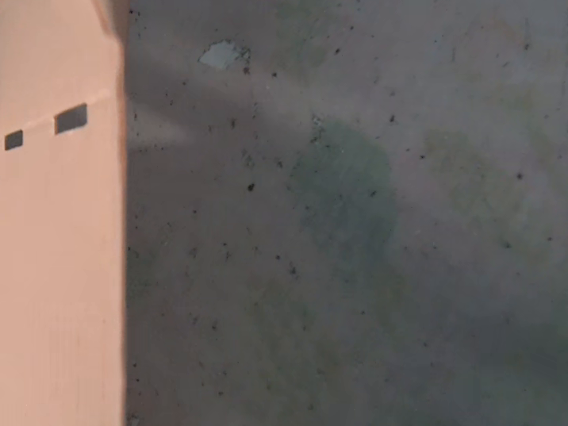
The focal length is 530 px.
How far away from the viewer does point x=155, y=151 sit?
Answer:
20 centimeters
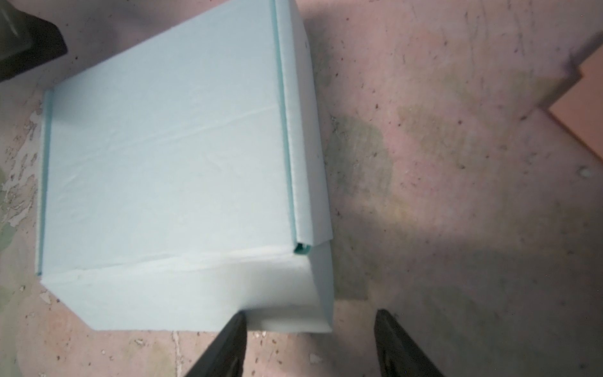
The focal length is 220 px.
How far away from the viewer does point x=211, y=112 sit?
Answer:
9 centimeters
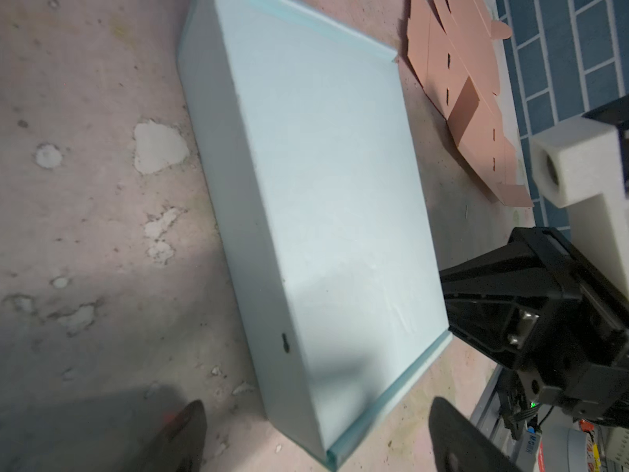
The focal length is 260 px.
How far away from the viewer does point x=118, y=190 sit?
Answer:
10 centimeters
